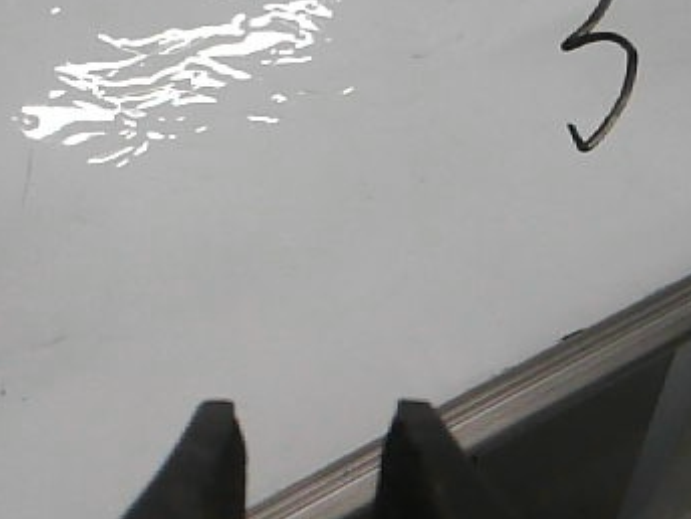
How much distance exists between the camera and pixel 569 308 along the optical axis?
353 mm

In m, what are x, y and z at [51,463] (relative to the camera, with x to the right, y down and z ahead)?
(-0.088, 0.060, 0.298)

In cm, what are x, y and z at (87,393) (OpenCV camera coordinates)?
(-7.7, 4.0, 29.7)

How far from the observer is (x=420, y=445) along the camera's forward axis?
0.102 m

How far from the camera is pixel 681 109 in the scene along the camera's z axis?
352mm

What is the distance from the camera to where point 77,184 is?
0.283 m

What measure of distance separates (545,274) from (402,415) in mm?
241

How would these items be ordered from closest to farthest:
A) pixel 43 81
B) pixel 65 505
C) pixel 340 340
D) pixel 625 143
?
pixel 43 81, pixel 65 505, pixel 340 340, pixel 625 143

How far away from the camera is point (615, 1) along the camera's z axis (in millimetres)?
334

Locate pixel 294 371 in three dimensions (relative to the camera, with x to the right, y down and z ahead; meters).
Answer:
(-0.016, 0.036, 0.320)

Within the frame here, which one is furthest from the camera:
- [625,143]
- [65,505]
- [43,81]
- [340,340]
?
[625,143]

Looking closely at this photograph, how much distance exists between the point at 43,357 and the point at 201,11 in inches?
4.39

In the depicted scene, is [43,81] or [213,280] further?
[213,280]

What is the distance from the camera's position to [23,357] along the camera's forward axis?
288mm

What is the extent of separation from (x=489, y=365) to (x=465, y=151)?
75mm

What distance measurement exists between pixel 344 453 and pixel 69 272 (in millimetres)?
110

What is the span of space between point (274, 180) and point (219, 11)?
0.054m

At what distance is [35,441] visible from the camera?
0.968 feet

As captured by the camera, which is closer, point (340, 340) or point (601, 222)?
point (340, 340)

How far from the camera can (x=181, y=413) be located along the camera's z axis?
309mm

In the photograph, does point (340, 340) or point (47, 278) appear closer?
point (47, 278)

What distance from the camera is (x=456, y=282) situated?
335 mm

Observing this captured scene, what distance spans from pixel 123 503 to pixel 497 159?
16.2 cm
